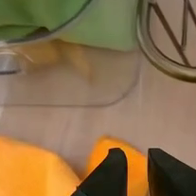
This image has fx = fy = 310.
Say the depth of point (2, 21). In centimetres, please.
I'd estimate 19.3 centimetres.

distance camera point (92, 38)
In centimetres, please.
23.1 centimetres or so.

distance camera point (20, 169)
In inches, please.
8.4 inches.

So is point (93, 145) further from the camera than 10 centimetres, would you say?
yep

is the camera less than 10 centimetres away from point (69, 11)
nope

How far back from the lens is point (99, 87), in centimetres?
24.6 centimetres.

